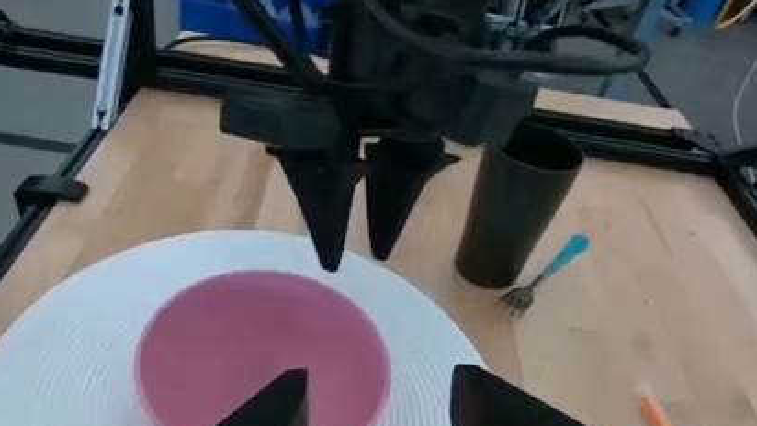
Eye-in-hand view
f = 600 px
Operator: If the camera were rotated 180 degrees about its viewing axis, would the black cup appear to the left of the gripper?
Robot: Yes.
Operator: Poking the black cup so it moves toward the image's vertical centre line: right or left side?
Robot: Right.
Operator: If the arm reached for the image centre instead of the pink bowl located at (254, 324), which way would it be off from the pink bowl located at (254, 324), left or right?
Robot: Right.
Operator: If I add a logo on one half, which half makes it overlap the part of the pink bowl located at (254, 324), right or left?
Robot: Left.
